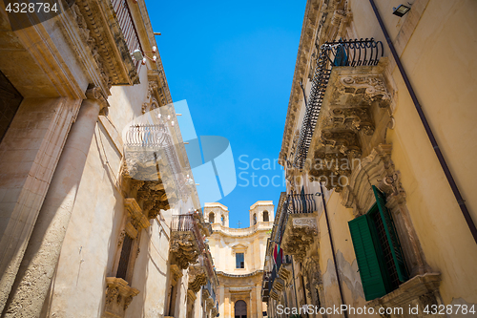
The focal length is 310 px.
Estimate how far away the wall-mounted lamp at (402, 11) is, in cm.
496.1
